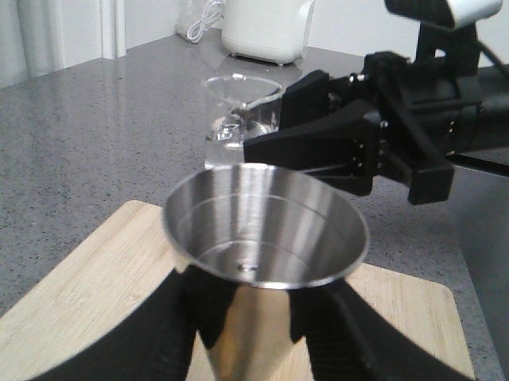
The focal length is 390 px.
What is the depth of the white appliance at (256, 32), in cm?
96.1
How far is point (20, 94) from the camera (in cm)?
57.2
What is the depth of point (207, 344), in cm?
10.0
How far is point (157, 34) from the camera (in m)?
1.026
